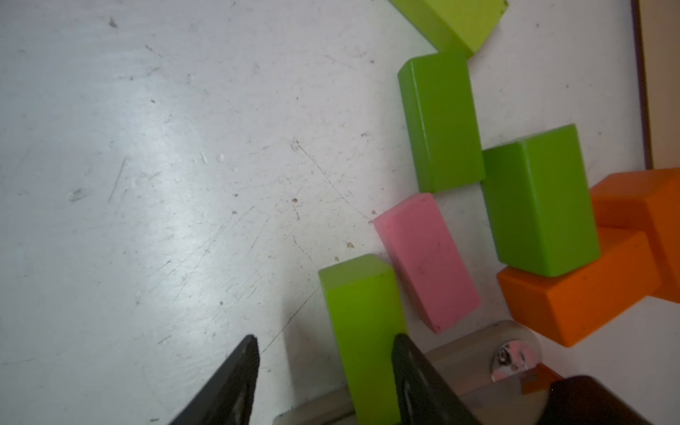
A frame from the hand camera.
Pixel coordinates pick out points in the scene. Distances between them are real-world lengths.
- Measure how far the spot at pixel column 218, row 285 and the spot at pixel column 144, row 218 are from each other.
- approximately 1.7 inches
- the depth at the spot at pixel column 107, row 363?
- approximately 4.3 inches
- distance from camera to the spot at pixel column 218, row 285?
- approximately 4.5 inches
- Would the spot at pixel column 203, row 312 be more than 9 inches from the camera in this shot? Reply YES or NO.
- NO
- Distance of the spot at pixel column 279, row 130 from camera < 6 inches? Reply YES or NO.
- YES
- depth from camera for the spot at pixel column 458, row 267
- approximately 4.6 inches
